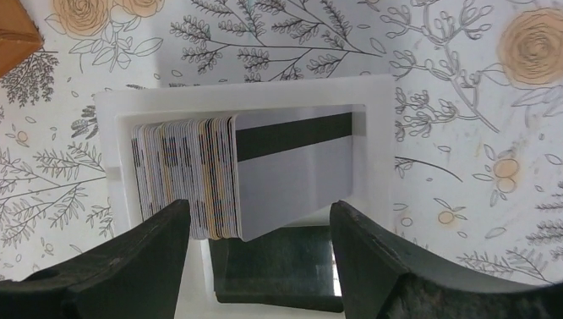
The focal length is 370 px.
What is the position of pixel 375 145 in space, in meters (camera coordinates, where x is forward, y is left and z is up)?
(0.140, -0.035, 0.005)

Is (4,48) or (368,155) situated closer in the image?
(368,155)

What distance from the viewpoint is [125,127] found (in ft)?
0.50

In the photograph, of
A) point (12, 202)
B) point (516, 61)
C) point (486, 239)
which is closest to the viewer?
point (516, 61)

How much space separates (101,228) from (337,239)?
186 mm

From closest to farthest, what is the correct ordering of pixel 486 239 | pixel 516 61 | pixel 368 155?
pixel 368 155, pixel 516 61, pixel 486 239

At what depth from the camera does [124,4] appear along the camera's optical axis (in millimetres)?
214

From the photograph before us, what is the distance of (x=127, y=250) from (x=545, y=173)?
0.727ft

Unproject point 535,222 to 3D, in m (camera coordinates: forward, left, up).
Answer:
(0.216, -0.146, -0.036)

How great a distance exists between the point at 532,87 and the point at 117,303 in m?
0.22

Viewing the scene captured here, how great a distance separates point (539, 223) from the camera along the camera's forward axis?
0.22m

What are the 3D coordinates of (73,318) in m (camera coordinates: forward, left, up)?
(0.057, 0.034, -0.026)

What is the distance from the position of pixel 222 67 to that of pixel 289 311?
0.17 metres

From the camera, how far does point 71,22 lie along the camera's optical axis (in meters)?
0.22

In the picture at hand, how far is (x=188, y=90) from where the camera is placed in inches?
5.69

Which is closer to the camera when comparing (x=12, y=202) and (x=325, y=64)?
(x=325, y=64)

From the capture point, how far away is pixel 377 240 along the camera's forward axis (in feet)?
0.32

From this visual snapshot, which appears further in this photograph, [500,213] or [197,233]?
[500,213]

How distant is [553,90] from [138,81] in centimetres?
23.4

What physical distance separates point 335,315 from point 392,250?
17.1 centimetres

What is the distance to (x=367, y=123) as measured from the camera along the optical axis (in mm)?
138

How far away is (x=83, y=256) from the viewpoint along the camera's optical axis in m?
0.09

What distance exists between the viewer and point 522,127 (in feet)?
0.68
